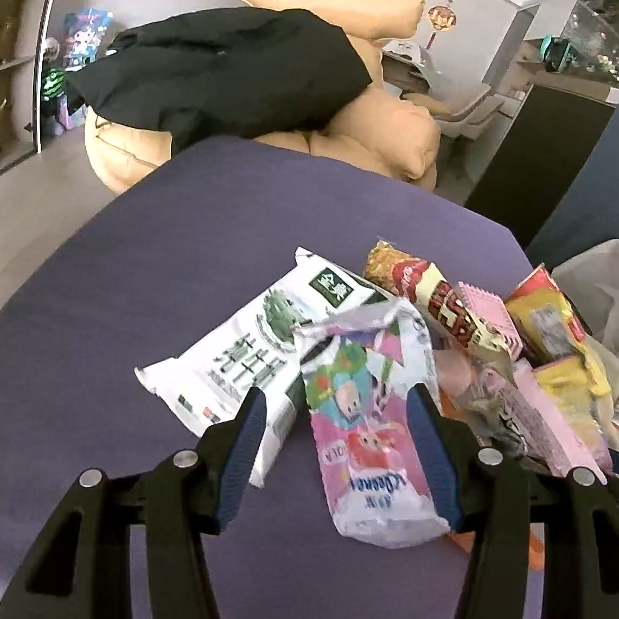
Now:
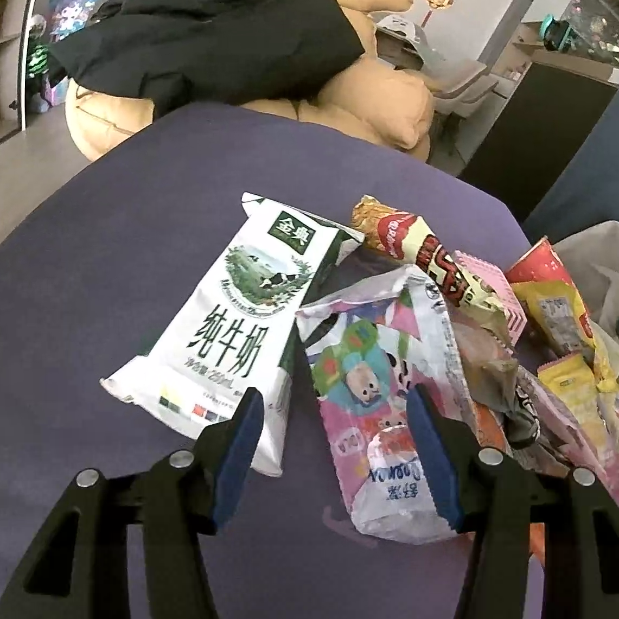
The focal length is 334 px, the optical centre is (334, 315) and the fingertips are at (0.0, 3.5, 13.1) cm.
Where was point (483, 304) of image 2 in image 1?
[489, 344]
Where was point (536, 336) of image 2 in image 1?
[534, 359]
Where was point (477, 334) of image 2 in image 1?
[465, 365]
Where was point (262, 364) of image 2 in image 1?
[272, 390]
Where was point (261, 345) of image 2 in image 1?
[276, 375]
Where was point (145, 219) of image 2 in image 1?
[174, 253]
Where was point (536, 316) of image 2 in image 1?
[530, 330]
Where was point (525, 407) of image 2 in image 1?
[510, 428]
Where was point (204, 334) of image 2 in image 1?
[230, 354]
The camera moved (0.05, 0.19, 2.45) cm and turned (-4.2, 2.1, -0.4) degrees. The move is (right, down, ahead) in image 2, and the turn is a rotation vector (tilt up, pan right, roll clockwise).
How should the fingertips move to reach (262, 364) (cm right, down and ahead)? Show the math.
In image 1: (272, 390)
Lens distortion: small
Corrected for the turn = (272, 390) rotated by (4.2, -2.1, 0.4) degrees = (260, 365)
Disparity in x = 260 - 262 = -2 px, too small to triangulate
Estimated depth ≈ 13.7 cm
Right of the camera = (x - centre x) × depth / focal length = (262 - 334) × 13.7 / 334 = -3.0 cm
Down from the camera = (y - centre y) × depth / focal length = (364 - 315) × 13.7 / 334 = 2.0 cm
Offset = (right, down, depth) - fingertips = (-3.0, 2.0, 13.7) - (0.0, 3.5, 13.1) = (-3.0, -1.5, 0.6) cm
Would closing now pinch that exact spot? maybe
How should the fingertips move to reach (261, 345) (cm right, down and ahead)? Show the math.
In image 1: (276, 375)
Lens distortion: small
Corrected for the turn = (276, 375) rotated by (4.2, -2.1, 0.4) degrees = (264, 350)
Disparity in y = 350 - 345 = 5 px, too small to triangulate
Estimated depth ≈ 14.3 cm
Right of the camera = (x - centre x) × depth / focal length = (261 - 334) × 14.3 / 334 = -3.1 cm
Down from the camera = (y - centre y) × depth / focal length = (345 - 315) × 14.3 / 334 = 1.3 cm
Offset = (right, down, depth) - fingertips = (-3.1, 1.3, 14.3) - (0.0, 3.5, 13.1) = (-3.1, -2.2, 1.2) cm
Would closing now pinch that exact spot? no
